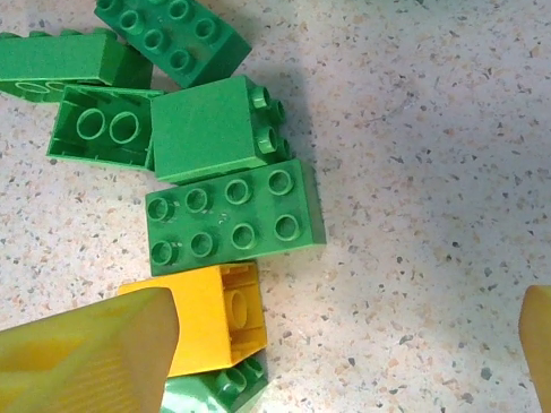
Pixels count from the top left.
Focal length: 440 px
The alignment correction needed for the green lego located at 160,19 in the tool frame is 0.08 m left and 0.04 m up.
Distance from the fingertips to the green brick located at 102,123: 0.14 m.
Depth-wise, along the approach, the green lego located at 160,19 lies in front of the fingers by 0.12 m.
